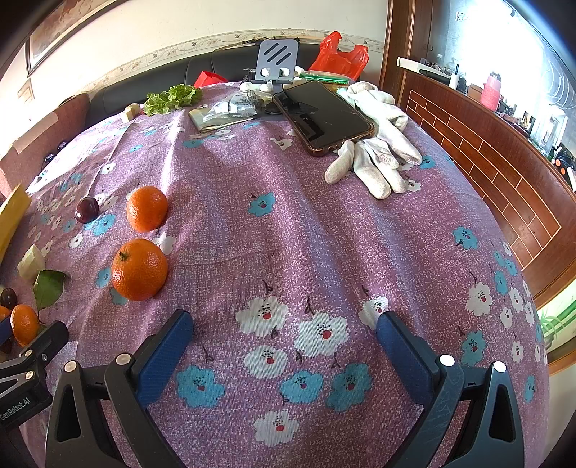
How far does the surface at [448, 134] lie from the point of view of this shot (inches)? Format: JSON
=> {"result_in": 23.9}
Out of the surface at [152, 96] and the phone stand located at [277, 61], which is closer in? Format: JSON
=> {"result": "phone stand located at [277, 61]"}
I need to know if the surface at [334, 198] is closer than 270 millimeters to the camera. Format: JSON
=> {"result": true}
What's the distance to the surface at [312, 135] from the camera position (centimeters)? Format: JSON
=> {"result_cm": 20.9}
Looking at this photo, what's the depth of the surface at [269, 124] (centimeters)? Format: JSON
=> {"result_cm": 24.5}
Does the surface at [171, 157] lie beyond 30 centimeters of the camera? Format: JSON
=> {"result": false}
